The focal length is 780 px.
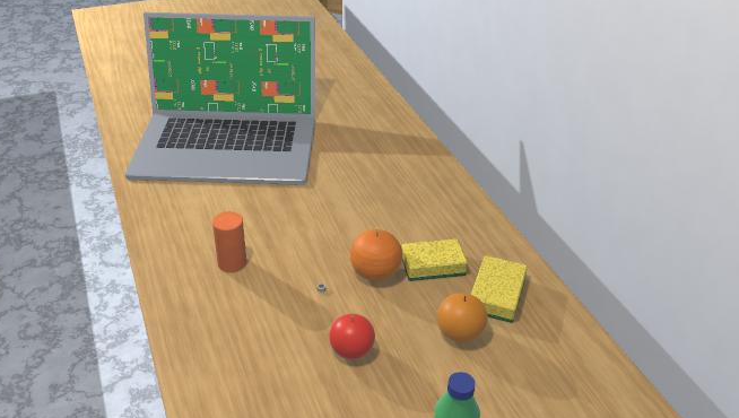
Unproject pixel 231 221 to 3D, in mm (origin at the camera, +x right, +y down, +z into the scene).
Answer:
(-215, 20, 1202)

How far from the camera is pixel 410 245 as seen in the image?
49.65 inches

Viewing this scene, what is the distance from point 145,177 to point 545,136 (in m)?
0.747

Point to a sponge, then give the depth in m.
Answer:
(434, 260), 1.234 m

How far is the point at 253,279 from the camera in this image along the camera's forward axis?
48.45 inches

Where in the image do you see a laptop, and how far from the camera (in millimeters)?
(228, 98), 1593 millimeters

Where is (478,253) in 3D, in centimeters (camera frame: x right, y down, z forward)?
(18.1, 7.4, 129.5)

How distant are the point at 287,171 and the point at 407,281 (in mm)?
357

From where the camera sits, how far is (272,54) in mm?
1554

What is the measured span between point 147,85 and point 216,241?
2.178 feet

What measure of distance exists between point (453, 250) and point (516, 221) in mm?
403

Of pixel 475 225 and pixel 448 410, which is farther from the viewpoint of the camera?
pixel 475 225

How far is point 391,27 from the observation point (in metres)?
2.029

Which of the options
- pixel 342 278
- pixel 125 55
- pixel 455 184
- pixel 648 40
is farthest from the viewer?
pixel 125 55

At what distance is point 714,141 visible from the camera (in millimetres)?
1057

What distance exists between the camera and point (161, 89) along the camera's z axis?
5.207 ft

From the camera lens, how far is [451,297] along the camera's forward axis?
1119 mm

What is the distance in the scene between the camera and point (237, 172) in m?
1.446

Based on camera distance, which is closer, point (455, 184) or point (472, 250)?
point (472, 250)
